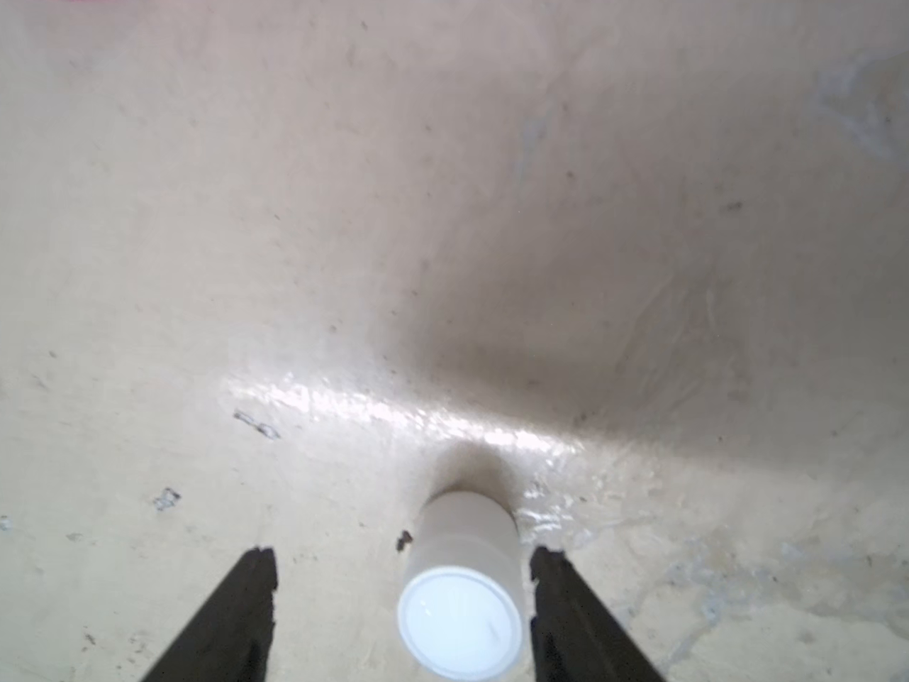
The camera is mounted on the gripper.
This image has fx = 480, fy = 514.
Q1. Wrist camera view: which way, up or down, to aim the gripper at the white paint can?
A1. down

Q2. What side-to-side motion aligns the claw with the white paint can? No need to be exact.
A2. right 14 millimeters

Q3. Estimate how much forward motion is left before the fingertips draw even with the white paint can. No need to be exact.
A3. 16 millimeters

